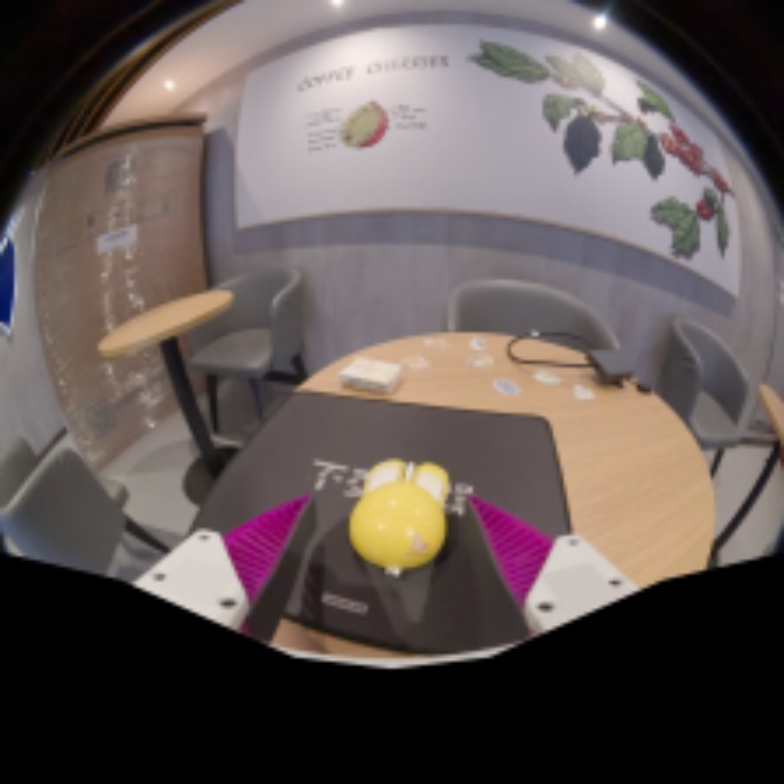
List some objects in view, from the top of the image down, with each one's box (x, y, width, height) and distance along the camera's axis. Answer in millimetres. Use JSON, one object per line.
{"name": "gray chair", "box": [189, 270, 119, 160], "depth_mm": 1507}
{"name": "gray chair", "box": [448, 280, 172, 70], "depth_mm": 1052}
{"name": "black power adapter", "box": [584, 350, 50, 35], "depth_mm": 361}
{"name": "white small box", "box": [340, 357, 62, 35], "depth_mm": 358}
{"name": "white sticker", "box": [494, 378, 24, 18], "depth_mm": 373}
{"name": "black mat", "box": [196, 392, 374, 262], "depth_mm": 272}
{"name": "yellow toy", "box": [350, 458, 98, 116], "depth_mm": 158}

